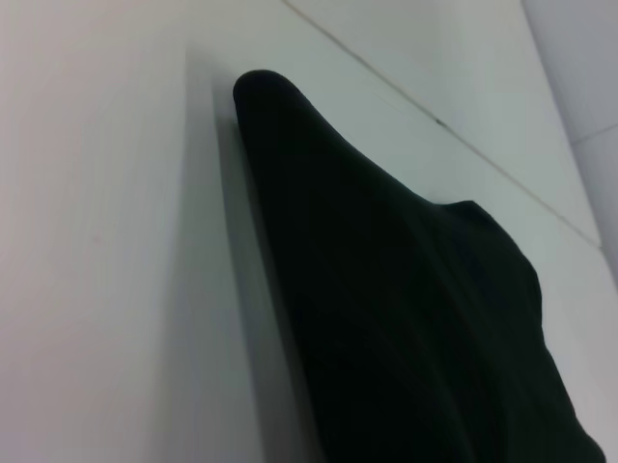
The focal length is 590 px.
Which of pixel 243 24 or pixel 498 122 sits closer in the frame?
pixel 243 24

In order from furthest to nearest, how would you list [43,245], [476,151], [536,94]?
[536,94] > [476,151] > [43,245]

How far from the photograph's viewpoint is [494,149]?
21.24 inches

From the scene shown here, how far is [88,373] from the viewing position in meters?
0.159

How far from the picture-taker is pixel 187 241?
0.668 feet

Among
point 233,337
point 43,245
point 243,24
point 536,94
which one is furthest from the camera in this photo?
point 536,94

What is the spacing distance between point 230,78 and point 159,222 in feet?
0.298

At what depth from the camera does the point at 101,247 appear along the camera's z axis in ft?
0.578

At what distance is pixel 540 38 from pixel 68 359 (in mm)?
889

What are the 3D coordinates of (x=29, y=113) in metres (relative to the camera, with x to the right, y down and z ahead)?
(-0.080, -0.036, 0.174)

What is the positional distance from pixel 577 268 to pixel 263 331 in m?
0.521

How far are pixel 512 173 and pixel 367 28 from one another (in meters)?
0.235

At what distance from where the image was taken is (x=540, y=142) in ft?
2.266

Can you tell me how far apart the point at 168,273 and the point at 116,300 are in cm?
2.3

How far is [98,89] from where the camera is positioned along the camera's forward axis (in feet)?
0.649

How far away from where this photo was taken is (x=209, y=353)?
0.193 metres

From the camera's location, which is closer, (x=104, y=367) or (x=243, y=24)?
(x=104, y=367)

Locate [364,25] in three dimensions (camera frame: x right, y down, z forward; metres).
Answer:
(0.042, -0.143, 0.403)

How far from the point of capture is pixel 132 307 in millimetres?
177

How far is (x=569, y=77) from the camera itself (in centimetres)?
84.0

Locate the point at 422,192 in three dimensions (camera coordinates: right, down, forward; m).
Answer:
(0.077, -0.027, 0.380)

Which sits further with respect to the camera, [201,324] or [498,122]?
[498,122]

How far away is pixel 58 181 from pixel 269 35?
16.2 centimetres
